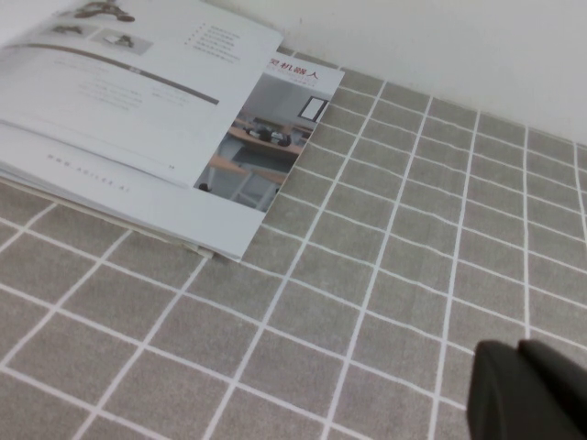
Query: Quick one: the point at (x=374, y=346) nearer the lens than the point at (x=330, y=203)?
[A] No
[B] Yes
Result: B
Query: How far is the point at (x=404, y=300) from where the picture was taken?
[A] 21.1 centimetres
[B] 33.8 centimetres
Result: B
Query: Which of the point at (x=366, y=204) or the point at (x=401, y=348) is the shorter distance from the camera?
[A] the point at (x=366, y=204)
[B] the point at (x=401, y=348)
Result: B
